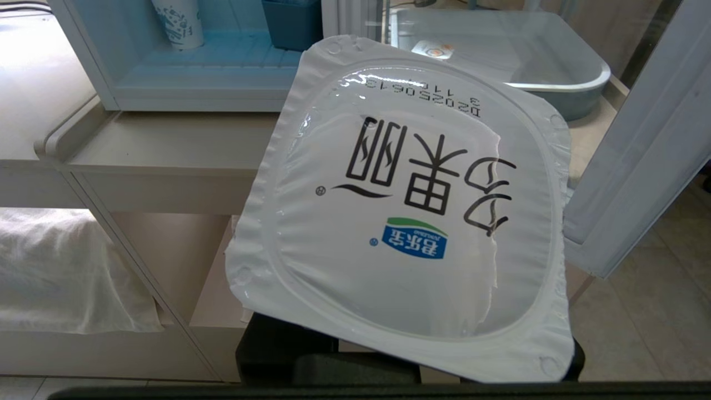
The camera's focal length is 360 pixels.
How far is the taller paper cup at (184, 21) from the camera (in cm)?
55.9
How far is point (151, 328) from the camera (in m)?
0.839
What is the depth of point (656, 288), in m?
1.366
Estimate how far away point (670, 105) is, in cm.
22.8
